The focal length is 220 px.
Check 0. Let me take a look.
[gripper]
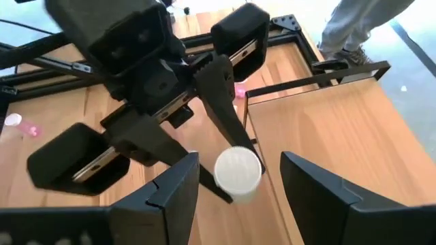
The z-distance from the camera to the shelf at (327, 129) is 29 cm.
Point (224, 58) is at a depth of 15 cm.
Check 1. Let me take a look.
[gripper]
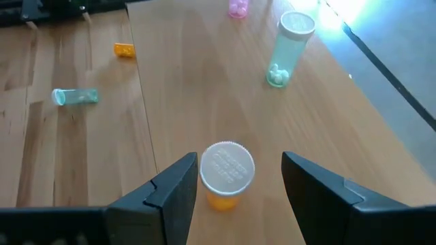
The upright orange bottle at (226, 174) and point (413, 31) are 245 cm apart.
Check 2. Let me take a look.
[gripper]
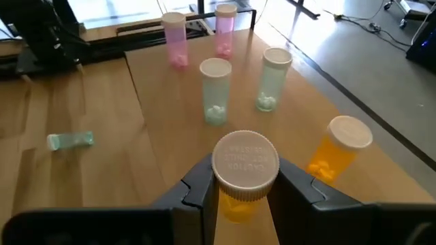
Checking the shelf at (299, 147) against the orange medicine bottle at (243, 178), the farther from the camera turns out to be the shelf.
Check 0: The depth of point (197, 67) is 16 cm.
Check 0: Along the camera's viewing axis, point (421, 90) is 144 cm out.
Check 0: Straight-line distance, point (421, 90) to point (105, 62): 192 cm.
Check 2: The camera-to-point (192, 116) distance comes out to 23 cm.
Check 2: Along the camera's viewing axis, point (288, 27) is 249 cm out.
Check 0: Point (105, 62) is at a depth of 12 cm.
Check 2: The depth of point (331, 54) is 216 cm.
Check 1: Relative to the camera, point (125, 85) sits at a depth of 38 cm.
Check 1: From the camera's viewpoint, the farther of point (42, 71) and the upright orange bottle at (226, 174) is point (42, 71).
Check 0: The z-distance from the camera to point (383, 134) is 28 cm.
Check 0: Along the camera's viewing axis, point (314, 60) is 51 cm out.
